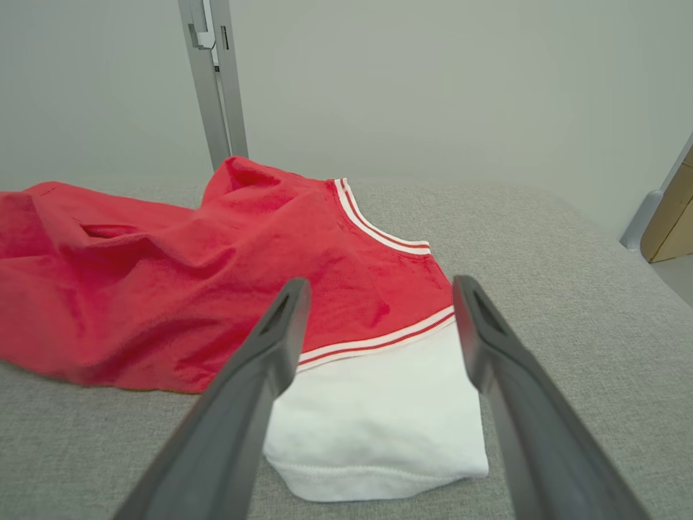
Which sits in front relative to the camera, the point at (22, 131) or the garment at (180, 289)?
Should be the garment at (180, 289).

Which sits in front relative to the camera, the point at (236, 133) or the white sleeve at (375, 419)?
Should be the white sleeve at (375, 419).

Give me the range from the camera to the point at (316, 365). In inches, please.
Roughly 8.4in.

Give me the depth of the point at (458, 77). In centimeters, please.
Its depth is about 65.6cm.

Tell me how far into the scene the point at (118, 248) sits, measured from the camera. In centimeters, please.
The depth is 21.8cm.

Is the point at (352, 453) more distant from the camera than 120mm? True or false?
True

